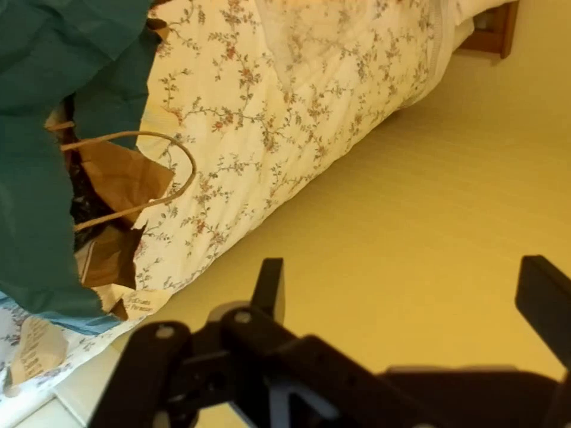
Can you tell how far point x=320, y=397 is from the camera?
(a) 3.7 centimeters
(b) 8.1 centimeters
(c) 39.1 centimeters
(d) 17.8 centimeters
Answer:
b
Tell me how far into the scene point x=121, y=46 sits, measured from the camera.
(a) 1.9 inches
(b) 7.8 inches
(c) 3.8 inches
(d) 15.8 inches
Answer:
d
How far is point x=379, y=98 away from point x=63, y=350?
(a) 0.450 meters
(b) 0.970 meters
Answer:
b
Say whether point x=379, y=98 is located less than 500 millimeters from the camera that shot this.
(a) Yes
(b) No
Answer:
b
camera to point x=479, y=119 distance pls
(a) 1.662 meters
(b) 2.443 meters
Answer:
a
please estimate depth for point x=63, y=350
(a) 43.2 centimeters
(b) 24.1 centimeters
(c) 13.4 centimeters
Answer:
a
